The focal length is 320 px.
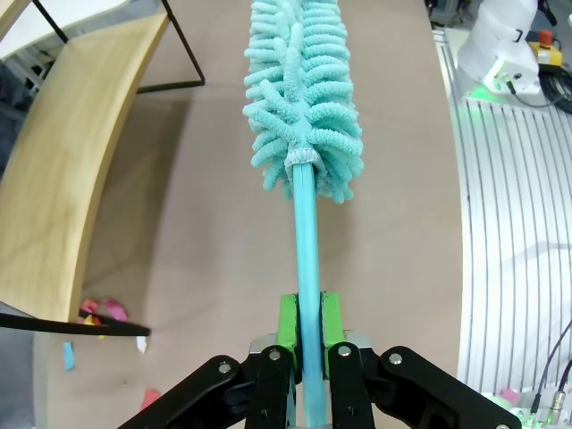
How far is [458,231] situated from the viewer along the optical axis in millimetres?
377

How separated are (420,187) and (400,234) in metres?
0.072

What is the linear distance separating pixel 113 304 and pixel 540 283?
0.711 m

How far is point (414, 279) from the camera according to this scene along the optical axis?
0.368 meters

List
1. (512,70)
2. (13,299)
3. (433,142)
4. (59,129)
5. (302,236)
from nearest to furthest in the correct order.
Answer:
(302,236), (13,299), (59,129), (433,142), (512,70)

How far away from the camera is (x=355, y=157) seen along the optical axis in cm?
14.6

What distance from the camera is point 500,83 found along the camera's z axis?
55.7 centimetres

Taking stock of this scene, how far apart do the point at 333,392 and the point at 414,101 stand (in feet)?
1.515

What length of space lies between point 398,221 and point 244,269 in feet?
0.662

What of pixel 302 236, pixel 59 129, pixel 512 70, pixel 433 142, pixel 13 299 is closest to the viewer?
pixel 302 236

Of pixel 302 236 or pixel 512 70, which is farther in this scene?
pixel 512 70

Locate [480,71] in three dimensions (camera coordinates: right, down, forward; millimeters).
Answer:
(418, -323, 569)

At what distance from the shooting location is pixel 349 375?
3.61 inches

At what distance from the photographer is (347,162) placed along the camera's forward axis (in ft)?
0.482

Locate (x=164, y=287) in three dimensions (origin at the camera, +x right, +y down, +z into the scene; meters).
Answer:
(-0.164, 0.089, 0.404)

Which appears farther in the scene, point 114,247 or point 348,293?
point 114,247

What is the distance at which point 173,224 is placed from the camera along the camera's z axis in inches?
16.92

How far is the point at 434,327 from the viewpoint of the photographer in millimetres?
347

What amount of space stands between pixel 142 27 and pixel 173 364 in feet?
1.456

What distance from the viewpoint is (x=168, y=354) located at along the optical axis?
37.5cm

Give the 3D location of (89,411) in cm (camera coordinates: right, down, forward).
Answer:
(-29.6, 28.5, 35.7)

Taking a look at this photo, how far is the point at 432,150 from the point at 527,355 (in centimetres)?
39.9

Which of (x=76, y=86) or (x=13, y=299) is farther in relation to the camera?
(x=76, y=86)
